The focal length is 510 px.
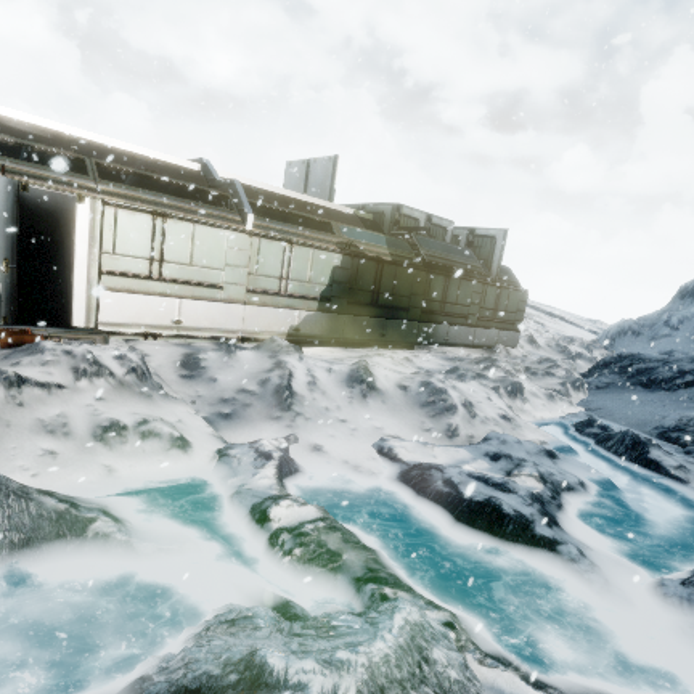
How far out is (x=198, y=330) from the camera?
12.7 m

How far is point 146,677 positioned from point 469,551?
409 centimetres

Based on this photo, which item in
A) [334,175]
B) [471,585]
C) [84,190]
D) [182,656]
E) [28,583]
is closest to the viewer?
[182,656]

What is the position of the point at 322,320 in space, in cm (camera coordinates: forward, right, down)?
(1541, -76, -73)

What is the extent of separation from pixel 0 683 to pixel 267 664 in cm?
200

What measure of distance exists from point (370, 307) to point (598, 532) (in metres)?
10.6

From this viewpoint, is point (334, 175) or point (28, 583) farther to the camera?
point (334, 175)

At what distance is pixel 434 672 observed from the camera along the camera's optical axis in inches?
136

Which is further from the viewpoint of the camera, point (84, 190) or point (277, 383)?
point (84, 190)

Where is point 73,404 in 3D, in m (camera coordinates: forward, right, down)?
(7.20, -3.91, 0.84)

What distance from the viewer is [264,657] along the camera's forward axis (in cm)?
311

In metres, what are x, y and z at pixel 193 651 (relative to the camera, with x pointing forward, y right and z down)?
(3.31, -1.05, 2.08)

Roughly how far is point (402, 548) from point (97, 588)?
3463mm

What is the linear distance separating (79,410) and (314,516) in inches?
152

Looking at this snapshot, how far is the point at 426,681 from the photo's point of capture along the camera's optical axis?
3360 millimetres

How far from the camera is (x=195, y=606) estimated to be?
14.5 ft

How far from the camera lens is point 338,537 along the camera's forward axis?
5.33m

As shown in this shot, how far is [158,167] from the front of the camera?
13989 millimetres

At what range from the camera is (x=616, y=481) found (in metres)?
10.5

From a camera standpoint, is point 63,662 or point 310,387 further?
point 310,387

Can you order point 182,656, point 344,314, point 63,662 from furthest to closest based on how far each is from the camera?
point 344,314 > point 63,662 > point 182,656

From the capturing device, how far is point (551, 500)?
763 cm

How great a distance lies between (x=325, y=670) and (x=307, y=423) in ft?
20.1
